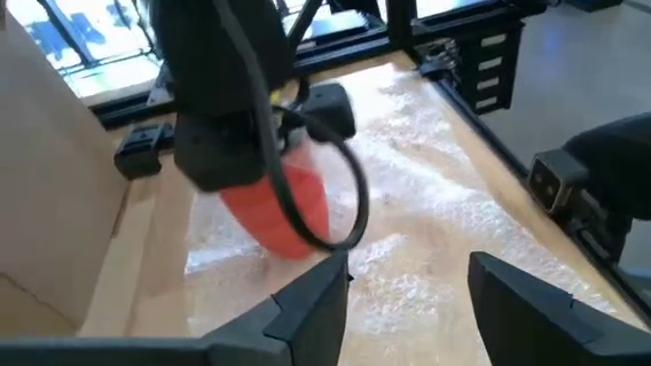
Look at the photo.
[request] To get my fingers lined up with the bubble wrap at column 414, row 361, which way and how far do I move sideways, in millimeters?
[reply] right 23 millimeters
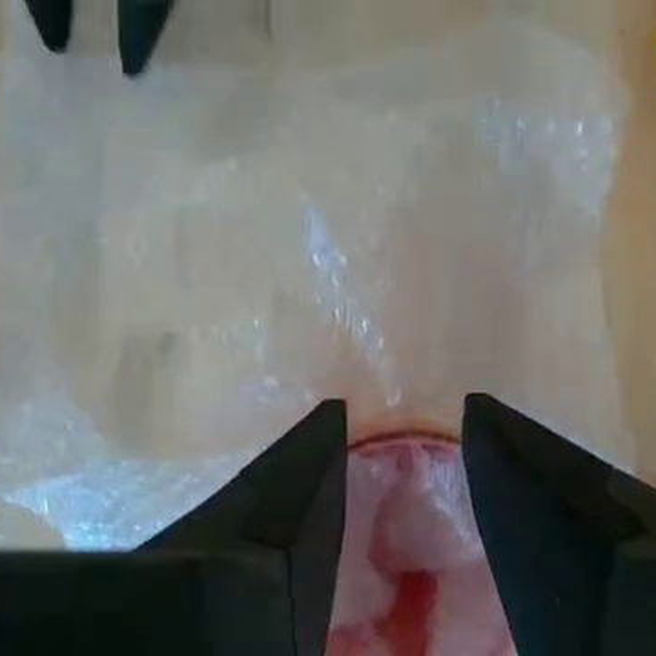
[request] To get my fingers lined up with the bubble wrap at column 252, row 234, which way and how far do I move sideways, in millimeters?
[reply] left 61 millimeters
